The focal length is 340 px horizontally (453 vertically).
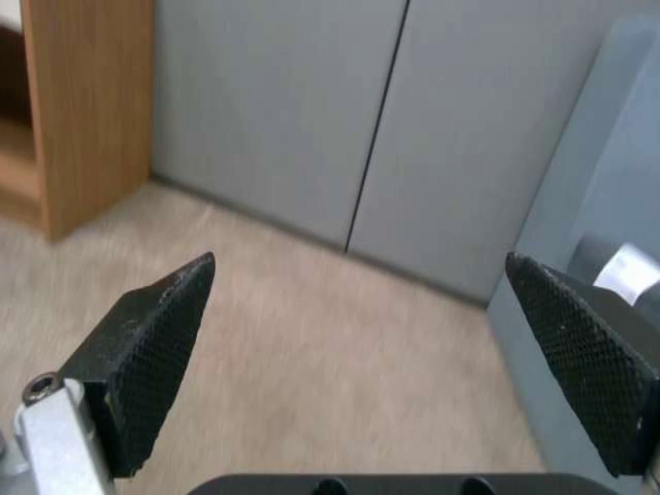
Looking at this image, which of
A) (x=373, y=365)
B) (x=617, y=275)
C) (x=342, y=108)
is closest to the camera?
(x=617, y=275)

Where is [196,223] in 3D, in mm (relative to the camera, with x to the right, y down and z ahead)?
(-327, -45, 818)

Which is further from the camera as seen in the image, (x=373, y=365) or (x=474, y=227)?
(x=474, y=227)

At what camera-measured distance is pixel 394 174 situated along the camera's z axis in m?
0.813

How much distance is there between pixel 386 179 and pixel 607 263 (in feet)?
1.473

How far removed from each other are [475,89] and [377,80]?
0.215m

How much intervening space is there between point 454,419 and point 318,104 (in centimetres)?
57.6

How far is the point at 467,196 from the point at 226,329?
0.594 m

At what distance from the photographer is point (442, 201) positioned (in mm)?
817

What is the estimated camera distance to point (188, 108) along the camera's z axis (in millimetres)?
828

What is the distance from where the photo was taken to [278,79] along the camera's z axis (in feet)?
2.548

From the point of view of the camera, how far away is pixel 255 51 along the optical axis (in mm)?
764

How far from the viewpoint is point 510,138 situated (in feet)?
2.454

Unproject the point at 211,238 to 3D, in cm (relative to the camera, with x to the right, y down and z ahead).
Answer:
(-27.9, -1.5, 78.7)

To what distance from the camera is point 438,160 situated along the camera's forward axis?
2.584 ft

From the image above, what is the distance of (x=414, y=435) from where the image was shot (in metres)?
0.544

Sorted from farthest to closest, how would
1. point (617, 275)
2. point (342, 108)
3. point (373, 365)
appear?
point (342, 108) > point (373, 365) > point (617, 275)

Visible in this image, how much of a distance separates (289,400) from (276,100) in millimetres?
523

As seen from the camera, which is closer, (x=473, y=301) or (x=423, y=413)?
(x=423, y=413)

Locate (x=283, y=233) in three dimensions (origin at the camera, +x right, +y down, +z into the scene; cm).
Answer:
(-12.4, -2.9, 89.5)

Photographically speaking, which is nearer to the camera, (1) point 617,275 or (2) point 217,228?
(1) point 617,275

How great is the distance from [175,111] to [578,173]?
0.908 meters

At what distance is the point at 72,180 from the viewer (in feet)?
2.166
